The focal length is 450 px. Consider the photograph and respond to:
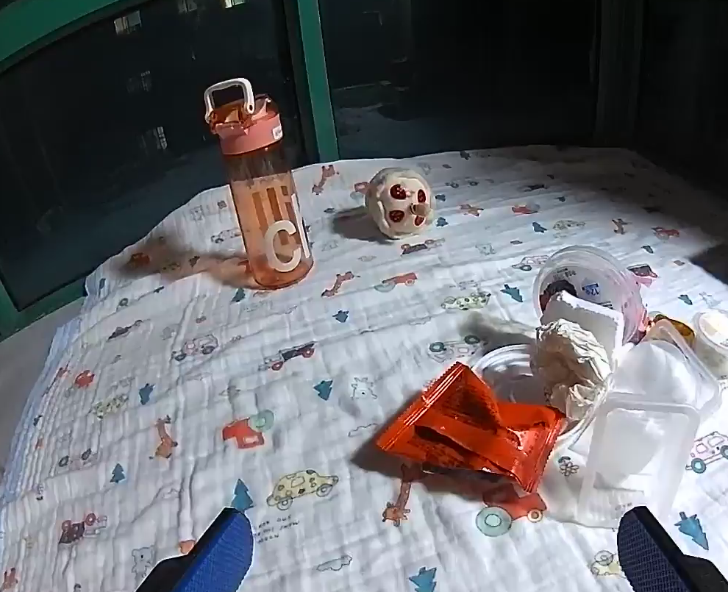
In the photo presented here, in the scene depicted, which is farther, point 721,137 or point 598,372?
point 721,137

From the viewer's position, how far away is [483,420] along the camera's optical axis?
0.843 ft

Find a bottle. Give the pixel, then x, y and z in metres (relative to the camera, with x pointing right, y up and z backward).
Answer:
(264, 194), at (-0.105, 0.108, -0.462)

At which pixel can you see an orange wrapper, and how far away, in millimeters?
[470, 433], 256 millimeters

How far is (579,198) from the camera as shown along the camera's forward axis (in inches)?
24.78

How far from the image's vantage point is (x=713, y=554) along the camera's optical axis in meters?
0.17

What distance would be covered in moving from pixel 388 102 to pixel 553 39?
1.175ft

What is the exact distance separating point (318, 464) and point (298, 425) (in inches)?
1.70

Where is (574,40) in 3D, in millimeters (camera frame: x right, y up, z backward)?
(383, 535, -730)

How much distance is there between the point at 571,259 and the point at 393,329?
16.7cm

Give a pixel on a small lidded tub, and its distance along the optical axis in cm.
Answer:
(723, 334), 29.3 cm

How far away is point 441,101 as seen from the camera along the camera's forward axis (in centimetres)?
73.1

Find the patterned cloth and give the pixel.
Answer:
[359,591]

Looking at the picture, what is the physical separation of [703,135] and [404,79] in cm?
56.5

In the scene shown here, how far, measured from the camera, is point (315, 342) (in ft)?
1.36

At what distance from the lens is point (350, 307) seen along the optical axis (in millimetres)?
454

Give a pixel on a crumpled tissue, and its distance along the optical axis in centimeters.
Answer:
(573, 363), 26.5 centimeters

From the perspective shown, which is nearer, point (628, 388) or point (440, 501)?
point (440, 501)

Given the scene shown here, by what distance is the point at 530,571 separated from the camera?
20.4 centimetres

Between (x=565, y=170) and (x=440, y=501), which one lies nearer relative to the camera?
(x=440, y=501)

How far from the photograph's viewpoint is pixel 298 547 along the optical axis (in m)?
0.24

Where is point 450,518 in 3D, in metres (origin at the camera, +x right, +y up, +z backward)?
(0.050, -0.132, -0.244)

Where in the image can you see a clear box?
(643,433)
